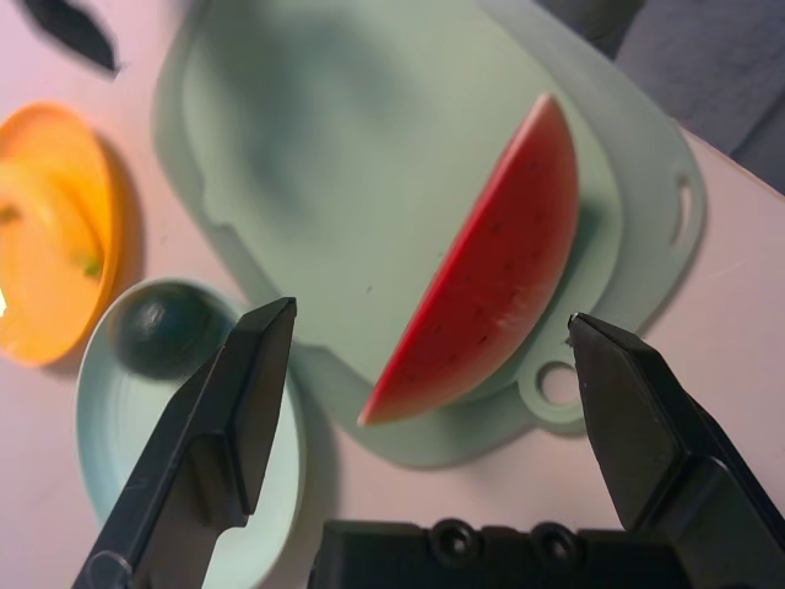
Query: Swinging the camera left or right would put the dark green avocado at column 167, row 328 farther from the centre of view. Which is it?
Result: right
Query: If the dark green avocado at column 167, row 328 slid steadily leftward across the picture while the watermelon at column 488, row 293 stayed put, would their side-to-side gap shrink at first?
Result: no
Query: If the yellow plate at column 55, row 303 were pushed directly toward the centre of the photo, which way would it move in the image, left or right?
Result: right
